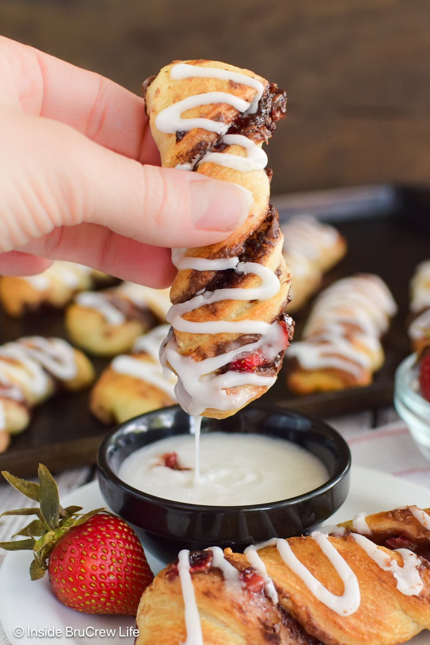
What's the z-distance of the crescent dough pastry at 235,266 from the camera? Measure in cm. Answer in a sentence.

That's 33.2 centimeters.

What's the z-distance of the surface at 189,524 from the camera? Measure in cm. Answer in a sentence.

That's 33.1 centimeters.

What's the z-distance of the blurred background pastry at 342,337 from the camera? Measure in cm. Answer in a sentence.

That's 54.9 centimeters.

